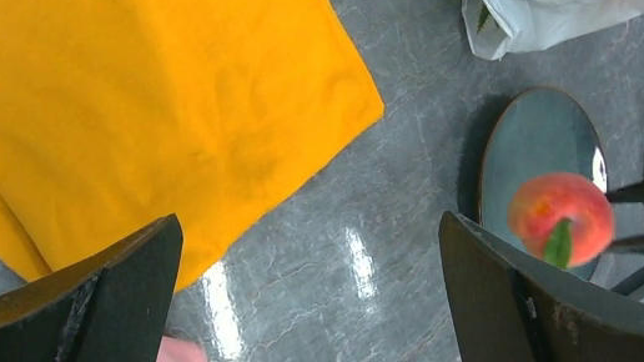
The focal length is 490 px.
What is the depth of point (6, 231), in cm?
24.3
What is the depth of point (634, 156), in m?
0.600
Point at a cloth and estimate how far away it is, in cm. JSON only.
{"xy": [134, 56], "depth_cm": 27.1}
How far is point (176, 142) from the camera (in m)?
0.283
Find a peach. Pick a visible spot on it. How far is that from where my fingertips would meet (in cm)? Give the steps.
Where the fingertips would meet: at (308, 225), depth ≈ 14.9 cm
Peach: at (552, 199), depth ≈ 36.2 cm
Forward = object depth - fingertip depth = 36.2 - 14.9 = 21.3 cm
Right of the fingertips ≈ 17.9 cm
Down from the fingertips ≈ 0.7 cm
Straight-line distance = sqrt(forward^2 + right^2 + down^2) = sqrt(21.3^2 + 17.9^2 + 0.7^2) = 27.8 cm
